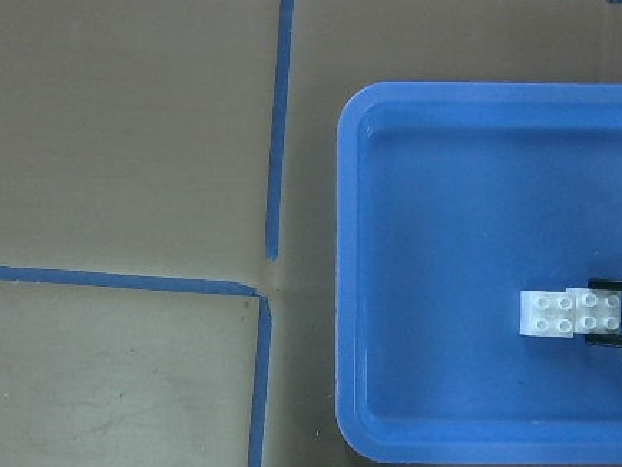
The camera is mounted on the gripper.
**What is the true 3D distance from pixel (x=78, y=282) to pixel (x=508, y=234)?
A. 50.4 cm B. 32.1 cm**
B. 32.1 cm

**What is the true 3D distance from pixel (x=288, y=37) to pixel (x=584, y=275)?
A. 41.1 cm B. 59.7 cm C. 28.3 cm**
C. 28.3 cm

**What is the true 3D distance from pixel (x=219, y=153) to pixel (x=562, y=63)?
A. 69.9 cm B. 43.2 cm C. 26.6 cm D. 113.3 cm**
C. 26.6 cm

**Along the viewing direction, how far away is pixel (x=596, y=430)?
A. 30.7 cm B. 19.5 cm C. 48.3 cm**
C. 48.3 cm

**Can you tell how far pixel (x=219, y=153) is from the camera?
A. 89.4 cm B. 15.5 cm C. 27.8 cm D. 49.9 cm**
D. 49.9 cm

